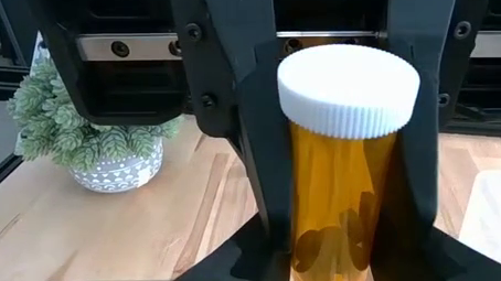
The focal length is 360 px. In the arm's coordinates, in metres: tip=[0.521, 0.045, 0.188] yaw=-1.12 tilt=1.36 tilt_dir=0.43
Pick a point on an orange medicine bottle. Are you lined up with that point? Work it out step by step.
Orange medicine bottle: pixel (341, 191)
Spot straight below the gripper: (335, 206)
Gap right in the image ≈ -0.003 m
Gap up in the image ≈ -0.023 m, ignoring height (the point only appears above the landing spot because of the viewpoint)
Image right, in the arm's axes = (cos(yaw), sin(yaw)) = (cos(-1.12), sin(-1.12)) = (0.436, -0.900)
Image up, in the arm's axes = (-sin(yaw), cos(yaw)) = (0.900, 0.436)
Move = gap right × image right + gap up × image up = -0.003 × (0.436, -0.900) + (-0.023) × (0.900, 0.436) = (-0.022, -0.007) m
Goal = tip + move = (0.521, 0.045) + (-0.022, -0.007) = (0.499, 0.038) m
Length of the move = √((-0.022)² + (-0.007)²) = 0.023 m
Lined up (within 0.02 m)? 0.023 ≥ 0.02, so no
